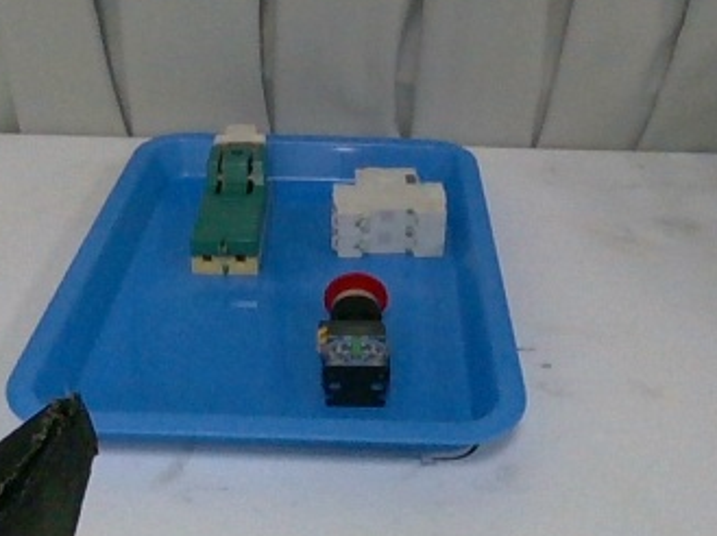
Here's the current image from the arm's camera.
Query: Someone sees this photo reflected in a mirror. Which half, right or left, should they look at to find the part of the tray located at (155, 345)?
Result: right
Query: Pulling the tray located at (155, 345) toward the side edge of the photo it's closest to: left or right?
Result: left
